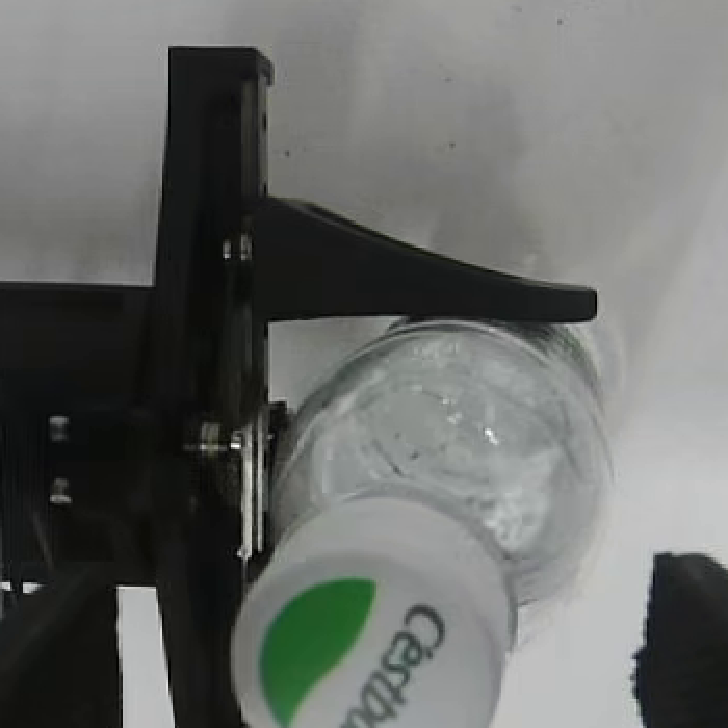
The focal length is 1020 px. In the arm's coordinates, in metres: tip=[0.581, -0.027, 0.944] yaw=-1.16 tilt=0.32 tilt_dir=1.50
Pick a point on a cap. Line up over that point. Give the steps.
Cap: pixel (373, 668)
Where the gripper would land: (384, 635)
Error right in the picture ≈ 0.002 m
Error up in the picture ≈ 0.001 m
Picture right, in the arm's axes = (cos(yaw), sin(yaw)) = (cos(-1.16), sin(-1.16)) = (0.399, -0.917)
Picture up, in the arm's axes = (-sin(yaw), cos(yaw)) = (0.917, 0.399)
Move = error right × picture right + error up × picture up = 0.002 × (0.399, -0.917) + 0.001 × (0.917, 0.399) = (0.002, -0.001) m
Goal = tip + move = (0.581, -0.027) + (0.002, -0.001) = (0.583, -0.028) m
Length of the move = √(0.002² + (-0.001)²) = 0.002 m
Lined up to begin with (within 0.02 m)? 0.002 < 0.02, so yes
